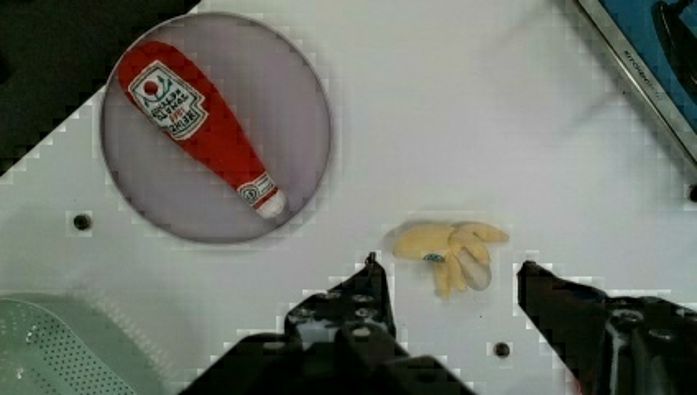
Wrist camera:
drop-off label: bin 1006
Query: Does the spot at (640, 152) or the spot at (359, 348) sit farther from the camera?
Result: spot at (640, 152)
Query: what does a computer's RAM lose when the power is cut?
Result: It loses the data stored in it, since RAM is volatile memory.
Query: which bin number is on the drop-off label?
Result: The drop-off label says bin 1006.
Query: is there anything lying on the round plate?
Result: Yes, there is.
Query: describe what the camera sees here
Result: A white tabletop holds a round plate with a red ketchup bottle on it, a small yellow bunch of bananas, and part of a pale green perforated basket, with black gripper fingers at the bottom edge.
